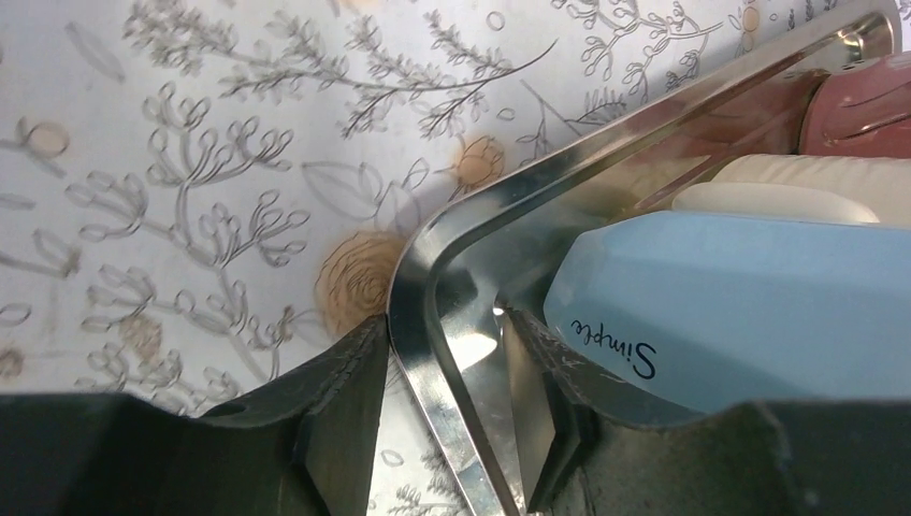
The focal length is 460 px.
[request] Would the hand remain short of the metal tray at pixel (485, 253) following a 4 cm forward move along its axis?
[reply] No
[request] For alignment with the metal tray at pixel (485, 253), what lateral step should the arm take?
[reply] Just about 1.2 cm right.
